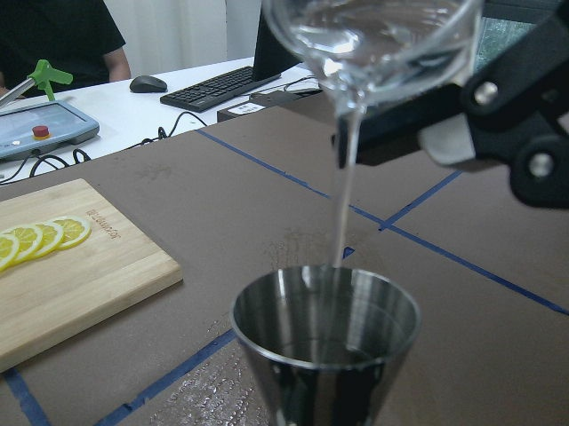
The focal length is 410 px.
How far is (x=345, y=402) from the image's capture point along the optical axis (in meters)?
0.096

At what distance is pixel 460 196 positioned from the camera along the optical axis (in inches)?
22.90

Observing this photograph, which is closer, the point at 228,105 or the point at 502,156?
the point at 502,156

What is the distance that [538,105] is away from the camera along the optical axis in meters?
0.089

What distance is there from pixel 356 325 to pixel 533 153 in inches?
2.91

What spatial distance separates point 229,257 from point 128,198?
183 millimetres

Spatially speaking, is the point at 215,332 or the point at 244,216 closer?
the point at 215,332

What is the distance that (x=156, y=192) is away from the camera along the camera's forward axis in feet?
1.812

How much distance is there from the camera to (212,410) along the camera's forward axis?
11.81 inches

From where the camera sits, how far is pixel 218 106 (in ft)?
3.760

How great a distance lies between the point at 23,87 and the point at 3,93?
45.1 centimetres

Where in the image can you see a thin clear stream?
(346,196)

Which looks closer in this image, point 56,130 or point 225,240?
point 225,240

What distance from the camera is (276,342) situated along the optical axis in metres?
0.136

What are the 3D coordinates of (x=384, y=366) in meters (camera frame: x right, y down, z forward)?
(0.022, 0.034, 0.093)

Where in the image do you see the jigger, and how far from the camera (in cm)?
[326,331], 14.0 cm

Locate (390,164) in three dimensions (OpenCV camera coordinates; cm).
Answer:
(16.8, -8.1, 65.6)

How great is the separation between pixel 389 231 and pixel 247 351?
16.73 inches

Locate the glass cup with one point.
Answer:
(373, 40)

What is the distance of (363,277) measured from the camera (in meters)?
0.132
